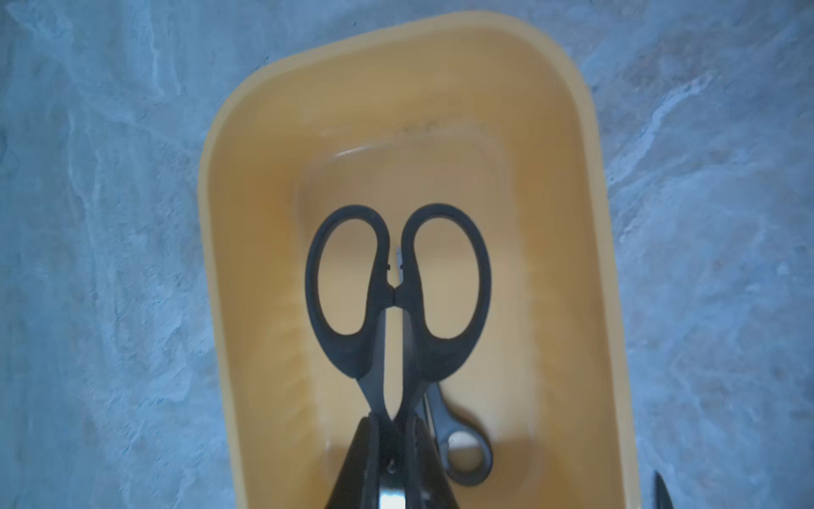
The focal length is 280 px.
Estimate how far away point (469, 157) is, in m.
0.165
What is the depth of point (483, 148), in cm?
16.3
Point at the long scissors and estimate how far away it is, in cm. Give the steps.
Position in the image: (433, 356)
Edges: (316, 338), (479, 335)
Size in pixels = √((479 − 316)² + (338 − 335)²) = 163 px
Actual size ≈ 5.4 cm
Distance = focal length × actual size ÷ size in pixels = 280 × 5.4 ÷ 163 = 9.3 cm
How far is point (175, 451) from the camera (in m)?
0.207
